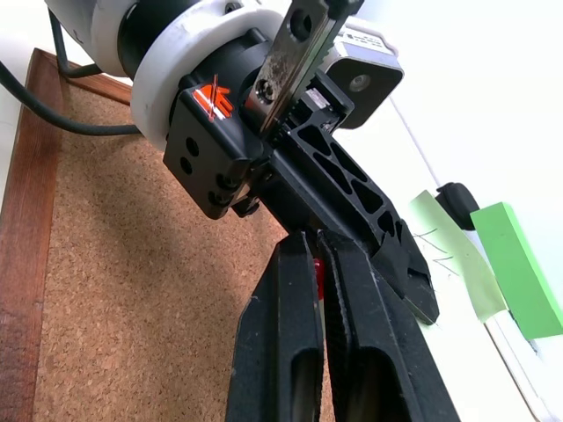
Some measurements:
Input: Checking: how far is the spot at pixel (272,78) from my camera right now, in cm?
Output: It's 9.1 cm away.
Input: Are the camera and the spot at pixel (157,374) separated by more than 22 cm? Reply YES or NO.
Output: NO
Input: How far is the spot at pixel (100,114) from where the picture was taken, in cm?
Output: I'd estimate 20.5 cm.
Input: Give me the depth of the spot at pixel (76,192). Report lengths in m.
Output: It's 0.168 m away.
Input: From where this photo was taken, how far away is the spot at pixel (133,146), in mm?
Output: The spot at pixel (133,146) sits about 208 mm away.
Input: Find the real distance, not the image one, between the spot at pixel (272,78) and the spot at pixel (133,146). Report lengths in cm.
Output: They're about 14.5 cm apart.
